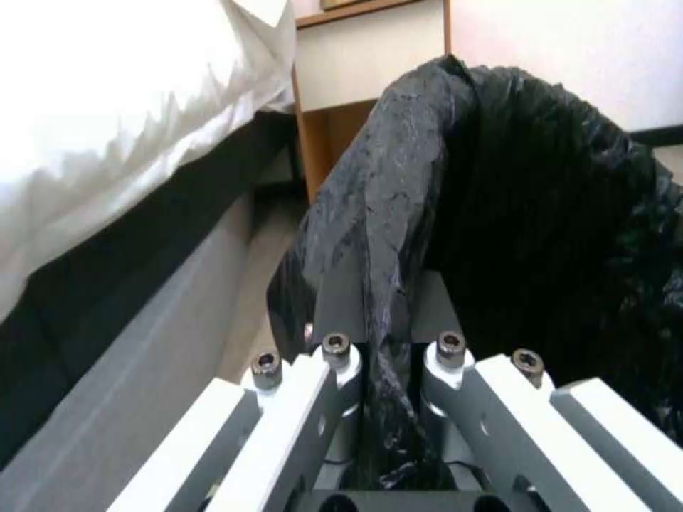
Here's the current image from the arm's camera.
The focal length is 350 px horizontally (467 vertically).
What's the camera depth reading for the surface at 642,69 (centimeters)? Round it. 104 cm
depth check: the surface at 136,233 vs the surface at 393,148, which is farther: the surface at 136,233
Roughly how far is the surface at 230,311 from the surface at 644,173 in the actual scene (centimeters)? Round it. 73 cm
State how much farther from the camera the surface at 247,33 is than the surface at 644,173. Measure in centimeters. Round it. 49 cm
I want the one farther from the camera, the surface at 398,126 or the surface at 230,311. the surface at 230,311
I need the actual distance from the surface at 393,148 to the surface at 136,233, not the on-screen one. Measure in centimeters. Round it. 46 cm
